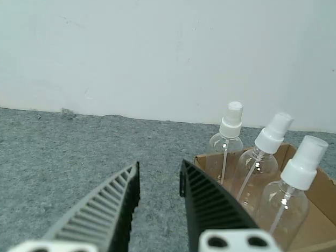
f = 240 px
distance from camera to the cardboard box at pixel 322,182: 40.1 centimeters
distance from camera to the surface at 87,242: 7.7 centimeters
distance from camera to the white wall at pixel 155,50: 55.1 centimeters
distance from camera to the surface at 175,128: 58.6 centimeters
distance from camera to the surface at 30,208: 37.5 centimeters
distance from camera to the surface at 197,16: 50.5 centimeters
